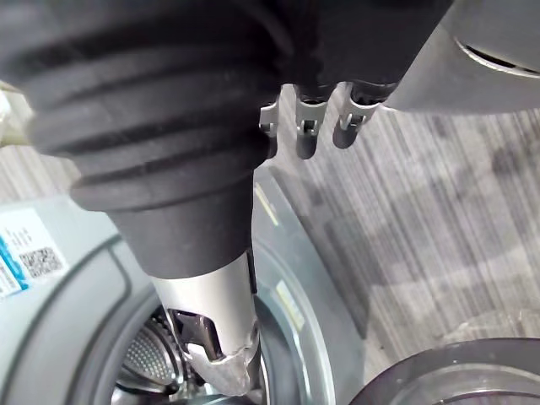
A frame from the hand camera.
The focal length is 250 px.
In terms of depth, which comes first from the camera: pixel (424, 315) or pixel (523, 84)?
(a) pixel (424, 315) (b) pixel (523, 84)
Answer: (b) pixel (523, 84)
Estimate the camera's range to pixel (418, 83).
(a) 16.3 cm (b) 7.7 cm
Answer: (a) 16.3 cm
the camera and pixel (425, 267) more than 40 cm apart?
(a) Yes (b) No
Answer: (a) Yes
